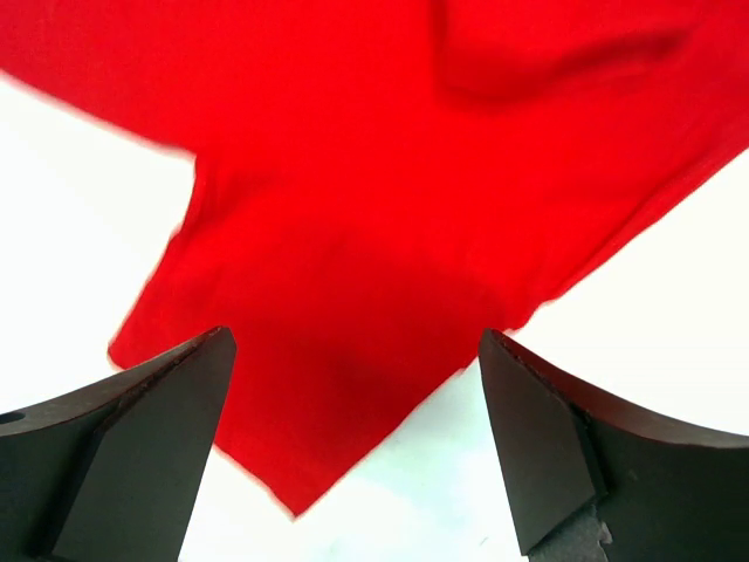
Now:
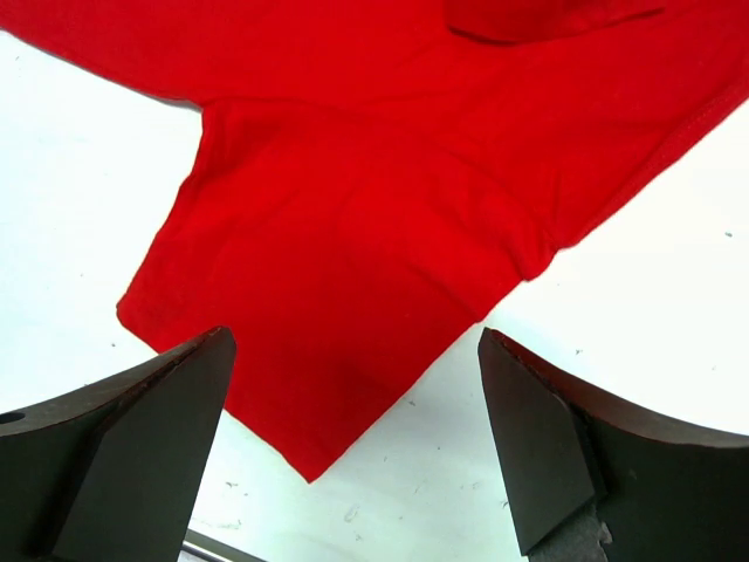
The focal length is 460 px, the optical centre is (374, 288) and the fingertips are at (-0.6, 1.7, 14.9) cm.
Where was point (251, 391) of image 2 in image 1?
[242, 424]
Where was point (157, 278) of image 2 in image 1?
[149, 317]
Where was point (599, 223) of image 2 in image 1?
[581, 278]
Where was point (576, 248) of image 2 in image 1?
[559, 301]
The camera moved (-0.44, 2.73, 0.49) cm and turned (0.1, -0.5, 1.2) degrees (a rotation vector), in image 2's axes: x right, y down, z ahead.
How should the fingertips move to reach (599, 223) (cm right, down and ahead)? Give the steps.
Same point in image 1: (581, 278)
Lens distortion: small
Without the rotation = (581, 278) rotated by (-0.1, 0.5, -1.2) degrees = (586, 274)
Shift in y = 274 - 223 = 51 px
Pixels from centre = 274 - 288 = -14 px
Depth = (focal length × move down - pixels from centre × move ahead) / shift = (460 × 2.73 - (-14) × 0.49) / 51 = (1255.8 - (-6.86)) / 51 = 1262.66 / 51 = 24.8 cm
Right of the camera = (x - centre x) × depth / focal length = (599 - 374) × 24.8 / 460 = 12.1 cm
Down from the camera = (y - centre y) × depth / focal length = (223 - 288) × 24.8 / 460 = -3.5 cm
Offset = (right, down, depth) - fingertips = (12.1, -3.5, 24.8) - (-0.6, 1.7, 14.9) = (12.7, -5.2, 9.9) cm
Between the fingers? no
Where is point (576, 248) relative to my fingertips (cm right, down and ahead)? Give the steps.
Same point in image 1: (559, 301)
Lens distortion: small
Without the rotation = (559, 301) rotated by (-0.1, 0.5, -1.2) degrees = (564, 298)
Shift in y = 298 - 248 = 50 px
Pixels from centre = 298 - 288 = 10 px
Depth = (focal length × move down - pixels from centre × move ahead) / shift = (460 × 2.73 - 10 × 0.49) / 50 = (1255.8 - 4.9) / 50 = 1250.9 / 50 = 25.0 cm
Right of the camera = (x - centre x) × depth / focal length = (576 - 374) × 25.0 / 460 = 11.0 cm
Down from the camera = (y - centre y) × depth / focal length = (248 - 288) × 25.0 / 460 = -2.2 cm
Offset = (right, down, depth) - fingertips = (11.0, -2.2, 25.0) - (-0.6, 1.7, 14.9) = (11.6, -3.9, 10.1) cm
Between the fingers? no
